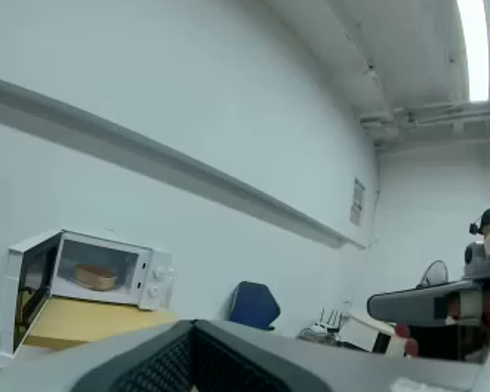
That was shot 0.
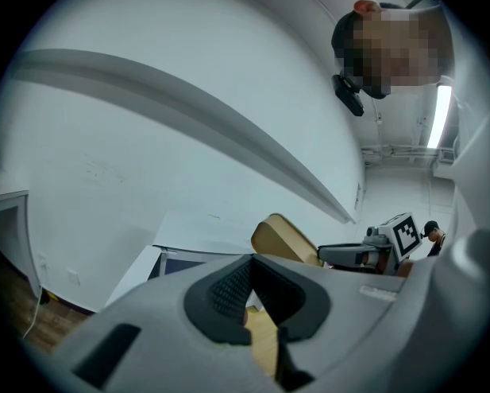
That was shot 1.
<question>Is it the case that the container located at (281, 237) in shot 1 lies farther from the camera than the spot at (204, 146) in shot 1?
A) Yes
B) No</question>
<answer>B</answer>
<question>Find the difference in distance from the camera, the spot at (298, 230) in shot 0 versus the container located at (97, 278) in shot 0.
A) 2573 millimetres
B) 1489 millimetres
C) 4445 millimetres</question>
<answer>B</answer>
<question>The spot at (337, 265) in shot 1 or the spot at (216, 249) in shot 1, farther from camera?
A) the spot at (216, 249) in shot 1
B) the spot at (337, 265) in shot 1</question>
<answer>A</answer>
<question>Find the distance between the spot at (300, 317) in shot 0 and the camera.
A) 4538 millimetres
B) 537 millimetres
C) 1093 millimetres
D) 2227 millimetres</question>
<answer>D</answer>
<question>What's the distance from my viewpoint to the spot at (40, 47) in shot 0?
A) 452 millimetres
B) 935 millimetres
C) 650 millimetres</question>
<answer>C</answer>
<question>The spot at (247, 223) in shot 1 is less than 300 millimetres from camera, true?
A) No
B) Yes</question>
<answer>A</answer>
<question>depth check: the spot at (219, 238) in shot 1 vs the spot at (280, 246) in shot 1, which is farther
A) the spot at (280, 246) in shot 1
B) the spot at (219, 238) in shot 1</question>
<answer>B</answer>
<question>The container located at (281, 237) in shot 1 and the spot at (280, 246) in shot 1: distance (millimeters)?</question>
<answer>19 millimetres</answer>
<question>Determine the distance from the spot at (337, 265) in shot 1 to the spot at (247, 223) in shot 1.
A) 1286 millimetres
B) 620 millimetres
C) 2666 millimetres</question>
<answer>B</answer>
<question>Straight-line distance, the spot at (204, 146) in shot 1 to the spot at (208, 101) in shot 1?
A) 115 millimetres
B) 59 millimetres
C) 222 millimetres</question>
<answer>C</answer>
